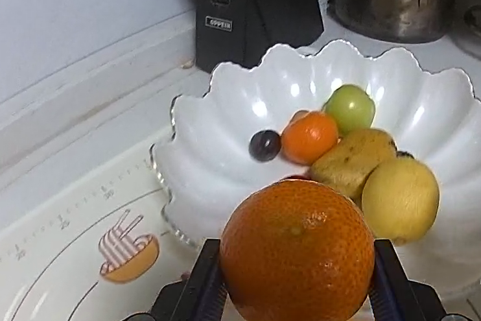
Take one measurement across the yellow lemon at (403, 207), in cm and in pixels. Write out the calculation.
Actual size ≈ 5.8 cm
Edge pixels: (386, 160), (416, 241)
Apparent size = √((416 - 386)² + (241 - 160)²) = 86 px
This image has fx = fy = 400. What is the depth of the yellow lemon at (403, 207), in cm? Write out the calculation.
Depth = focal length · actual size / apparent size = 400 · 5.8 / 86 = 27.0 cm
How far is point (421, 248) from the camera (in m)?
0.27
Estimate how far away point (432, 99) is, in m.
0.36
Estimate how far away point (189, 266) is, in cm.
27.2
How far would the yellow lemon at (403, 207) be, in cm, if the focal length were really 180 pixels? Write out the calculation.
Depth = focal length · actual size / apparent size = 180 · 5.8 / 86 = 12.1 cm
